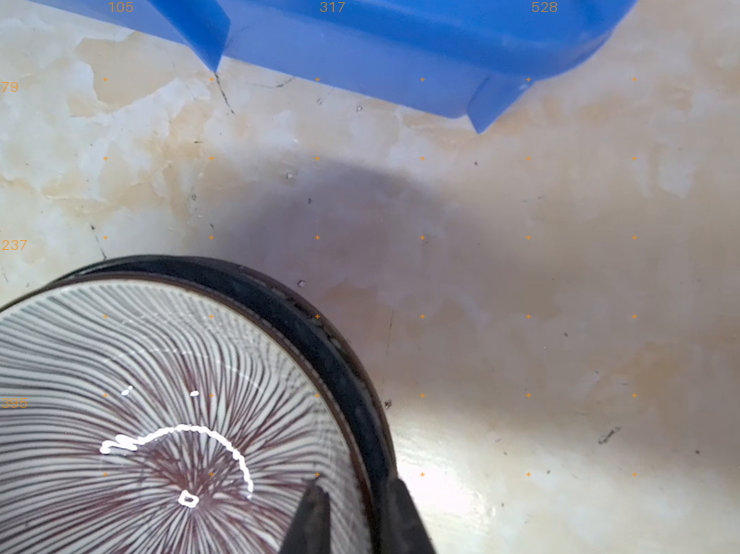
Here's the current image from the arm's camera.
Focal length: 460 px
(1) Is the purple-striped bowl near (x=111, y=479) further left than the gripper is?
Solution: yes
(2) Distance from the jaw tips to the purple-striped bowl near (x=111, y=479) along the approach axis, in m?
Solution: 0.028 metres in the pointing direction.
